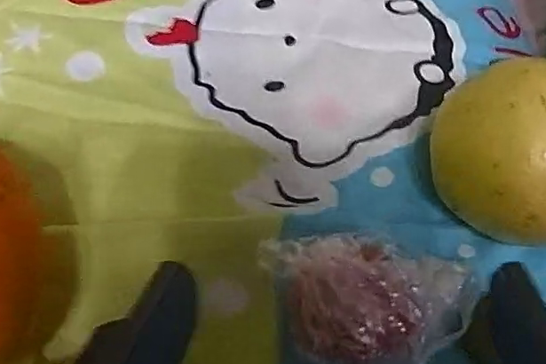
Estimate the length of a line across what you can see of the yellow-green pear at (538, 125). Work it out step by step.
True size ≈ 5.2 cm
Edge pixels: (538, 57), (538, 245)
Apparent size = 245 - 57 = 188 px
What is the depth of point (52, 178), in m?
0.13
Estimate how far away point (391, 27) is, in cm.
21.2
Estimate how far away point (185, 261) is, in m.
0.13
